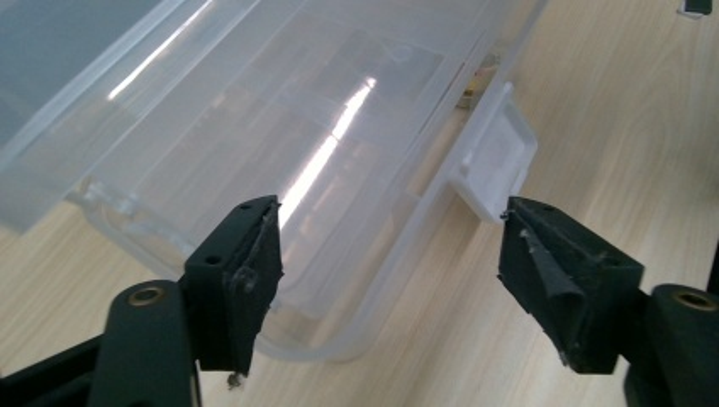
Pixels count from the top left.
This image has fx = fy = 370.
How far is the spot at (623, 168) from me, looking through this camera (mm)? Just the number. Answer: 289
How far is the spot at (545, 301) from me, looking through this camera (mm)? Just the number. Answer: 82
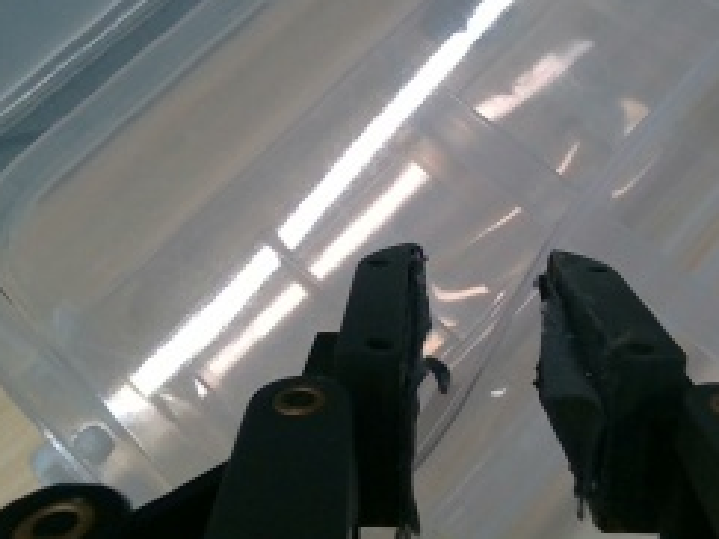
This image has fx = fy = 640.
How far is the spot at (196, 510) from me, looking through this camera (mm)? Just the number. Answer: 71
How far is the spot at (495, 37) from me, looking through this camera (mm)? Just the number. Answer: 301
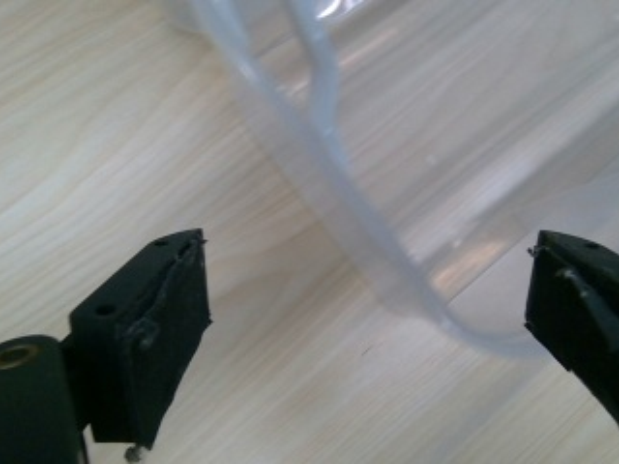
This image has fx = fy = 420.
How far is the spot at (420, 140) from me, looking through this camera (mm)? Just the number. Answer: 241
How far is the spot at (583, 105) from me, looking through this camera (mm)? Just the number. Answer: 252
